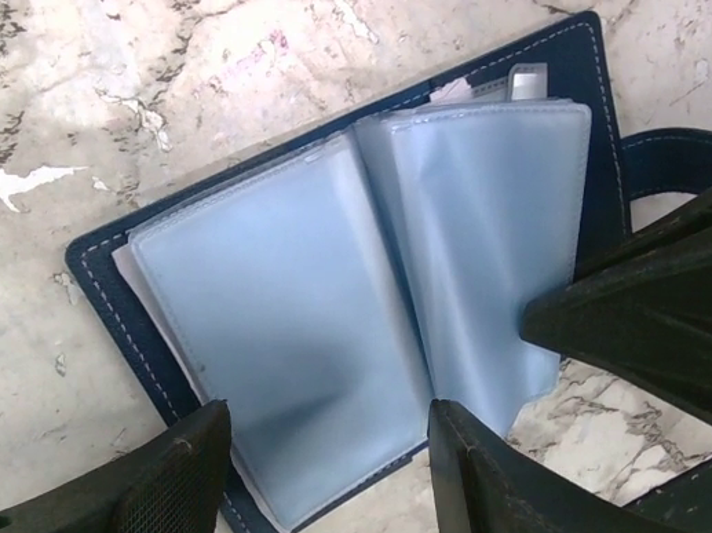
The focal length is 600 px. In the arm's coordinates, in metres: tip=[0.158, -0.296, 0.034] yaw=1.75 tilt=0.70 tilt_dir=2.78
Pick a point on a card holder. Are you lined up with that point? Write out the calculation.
Card holder: pixel (565, 44)
Going straight down, the gripper lands at: (307, 390)
Error right in the image ≈ 0.080 m
Error up in the image ≈ 0.092 m
Image right, in the arm's axes = (cos(yaw), sin(yaw)) = (cos(1.75), sin(1.75)) = (-0.178, 0.984)
Image up, in the arm's axes = (-sin(yaw), cos(yaw)) = (-0.984, -0.178)
Move = error right × image right + error up × image up = 0.080 × (-0.178, 0.984) + 0.092 × (-0.984, -0.178) = (-0.105, 0.062) m
Target = tip + move = (0.158, -0.296) + (-0.105, 0.062) = (0.053, -0.234) m
Length of the move = √((-0.105)² + 0.062²) = 0.122 m
Lined up (within 0.02 m)? 0.122 ≥ 0.02, so no
